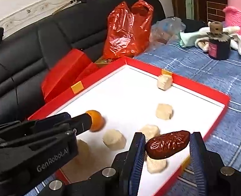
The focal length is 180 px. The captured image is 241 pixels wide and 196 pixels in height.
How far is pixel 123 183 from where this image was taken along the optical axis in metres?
0.075

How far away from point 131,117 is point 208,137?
12.7cm

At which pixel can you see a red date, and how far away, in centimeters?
(168,143), 11.3 centimeters

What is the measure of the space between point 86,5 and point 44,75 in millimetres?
573

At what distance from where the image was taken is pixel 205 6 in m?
1.201

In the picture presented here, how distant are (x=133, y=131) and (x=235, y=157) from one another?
15.5 centimetres

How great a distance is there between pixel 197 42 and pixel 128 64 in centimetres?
19.6

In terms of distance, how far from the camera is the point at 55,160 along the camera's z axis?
0.349 ft

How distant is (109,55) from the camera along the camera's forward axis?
95.6 centimetres

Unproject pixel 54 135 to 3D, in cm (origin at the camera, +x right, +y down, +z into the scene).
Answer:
(-5.1, 2.8, 12.8)

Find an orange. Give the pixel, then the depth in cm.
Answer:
(97, 120), 28.0 cm

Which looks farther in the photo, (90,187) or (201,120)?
(201,120)

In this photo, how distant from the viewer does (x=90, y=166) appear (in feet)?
0.790

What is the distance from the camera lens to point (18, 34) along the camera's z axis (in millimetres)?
990

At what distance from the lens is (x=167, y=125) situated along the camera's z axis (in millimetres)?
267

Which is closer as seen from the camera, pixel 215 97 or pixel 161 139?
pixel 161 139

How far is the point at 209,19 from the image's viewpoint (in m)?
1.234

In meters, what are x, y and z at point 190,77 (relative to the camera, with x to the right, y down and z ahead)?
(0.145, -0.043, 0.352)

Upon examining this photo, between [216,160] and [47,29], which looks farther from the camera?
[47,29]
